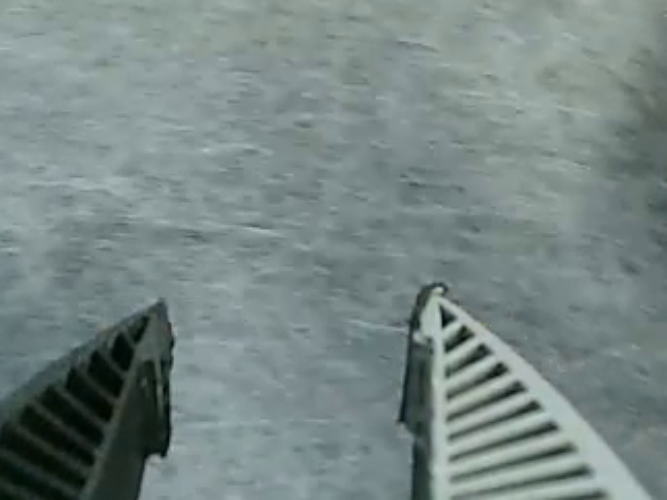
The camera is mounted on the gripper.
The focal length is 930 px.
[INFO] the surface at (333, 112) distance from viewpoint: 249 millimeters
[INFO] range to the surface at (242, 147): 236 millimeters
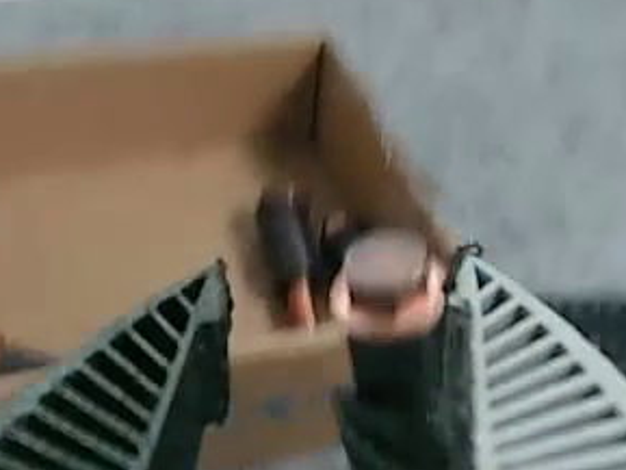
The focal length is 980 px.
[INFO] the surface at (536, 107) distance from viewpoint: 431 millimeters
[INFO] range to the surface at (131, 260): 346 millimeters
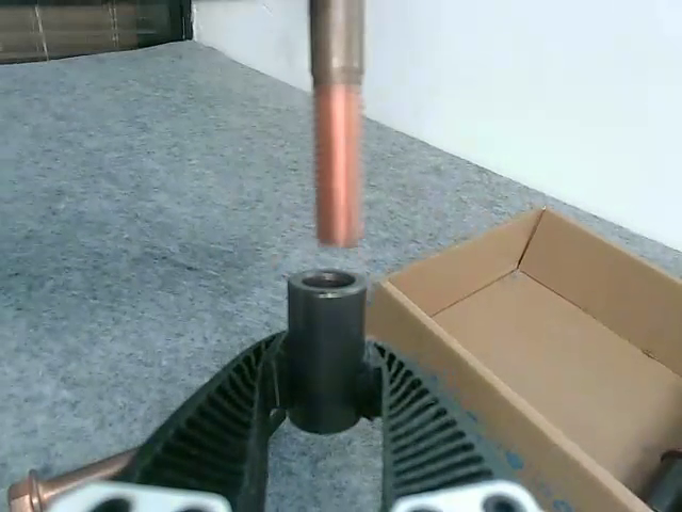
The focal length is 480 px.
[INFO] the surface at (534, 390) distance from viewpoint: 250 millimeters
[INFO] range to the surface at (541, 251): 320 millimeters
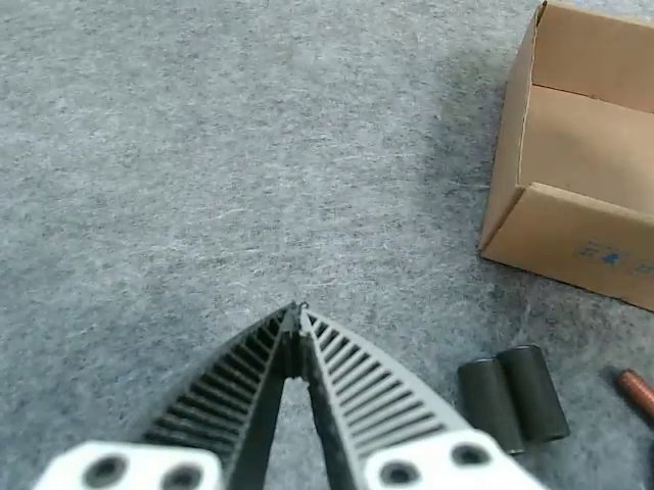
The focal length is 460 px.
[INFO] the surface at (334, 61) distance from viewpoint: 303 millimeters
[INFO] range to the surface at (323, 331): 120 millimeters
